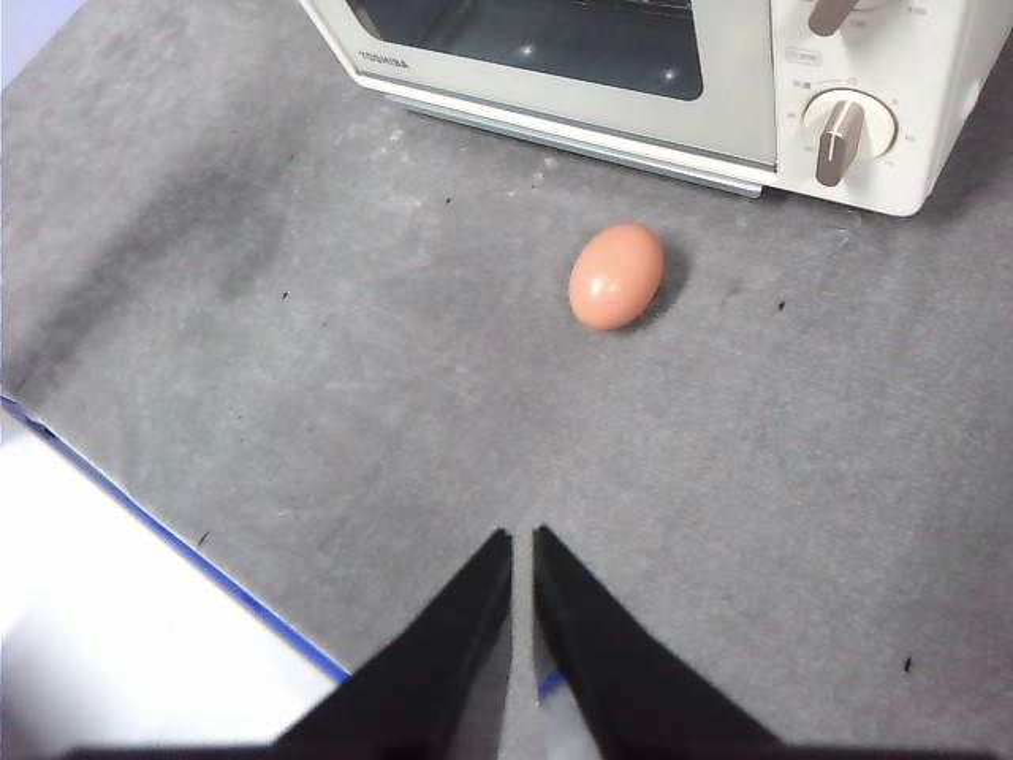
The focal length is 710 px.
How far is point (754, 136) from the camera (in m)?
0.328
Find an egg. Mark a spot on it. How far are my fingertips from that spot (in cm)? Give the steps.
Where the fingertips would meet: at (524, 549), depth ≈ 12.3 cm
Egg: at (618, 273), depth ≈ 34.8 cm
Ahead = object depth - fingertip depth = 34.8 - 12.3 = 22.5 cm
Right of the fingertips ≈ 4.7 cm
Down from the fingertips ≈ -8.1 cm
Distance = sqrt(ahead^2 + right^2 + down^2) = sqrt(22.5^2 + 4.7^2 + (-8.1)^2) = 24.4 cm
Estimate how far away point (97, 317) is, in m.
0.516
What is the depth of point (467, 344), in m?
0.403
